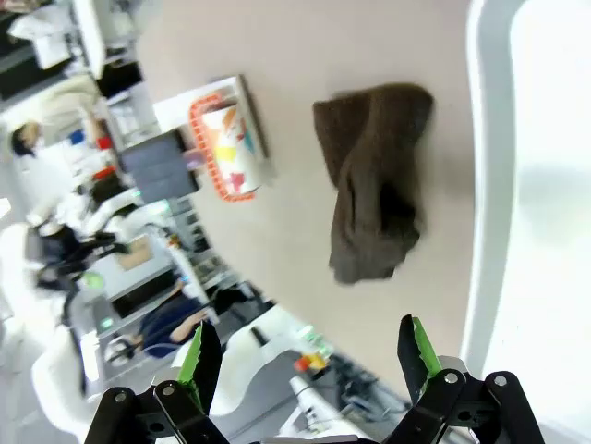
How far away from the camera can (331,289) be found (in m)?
0.44

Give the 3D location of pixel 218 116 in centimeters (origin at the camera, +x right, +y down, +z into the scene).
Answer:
(-8.3, -12.3, 34.7)

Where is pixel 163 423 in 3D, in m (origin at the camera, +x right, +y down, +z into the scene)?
(-0.037, 0.055, 0.080)

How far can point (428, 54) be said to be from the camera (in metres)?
0.18

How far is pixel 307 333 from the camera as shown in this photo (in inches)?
32.79

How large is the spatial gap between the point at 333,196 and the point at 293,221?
0.370ft

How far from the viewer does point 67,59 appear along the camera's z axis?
3.53 m

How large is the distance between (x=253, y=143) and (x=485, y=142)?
11.20 inches

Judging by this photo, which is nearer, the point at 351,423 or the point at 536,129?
the point at 536,129

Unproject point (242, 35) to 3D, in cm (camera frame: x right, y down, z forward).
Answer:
(-5.6, -20.8, 31.8)

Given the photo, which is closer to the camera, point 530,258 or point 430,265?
point 530,258

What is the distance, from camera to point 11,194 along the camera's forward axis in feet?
11.14

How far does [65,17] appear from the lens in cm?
262.8

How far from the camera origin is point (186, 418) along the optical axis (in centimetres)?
7.3

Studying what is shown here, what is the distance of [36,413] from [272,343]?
2.48 meters

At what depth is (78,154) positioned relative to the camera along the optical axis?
4019 mm

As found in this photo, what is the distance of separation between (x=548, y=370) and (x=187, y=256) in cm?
232.5

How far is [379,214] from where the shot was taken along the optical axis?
0.729ft

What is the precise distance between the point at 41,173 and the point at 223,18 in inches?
190.62

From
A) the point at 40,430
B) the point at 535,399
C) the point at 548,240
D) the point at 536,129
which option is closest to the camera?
the point at 536,129

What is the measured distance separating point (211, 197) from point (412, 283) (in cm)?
49.8

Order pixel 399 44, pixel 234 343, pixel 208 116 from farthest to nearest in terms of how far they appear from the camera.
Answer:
pixel 234 343 → pixel 208 116 → pixel 399 44

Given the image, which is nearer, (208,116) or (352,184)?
(352,184)
